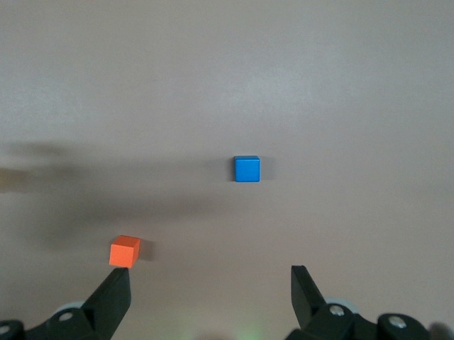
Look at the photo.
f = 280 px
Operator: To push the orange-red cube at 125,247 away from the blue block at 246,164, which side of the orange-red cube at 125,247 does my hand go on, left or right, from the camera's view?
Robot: Right
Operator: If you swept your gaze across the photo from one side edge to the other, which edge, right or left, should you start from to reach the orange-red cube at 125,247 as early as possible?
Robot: Left
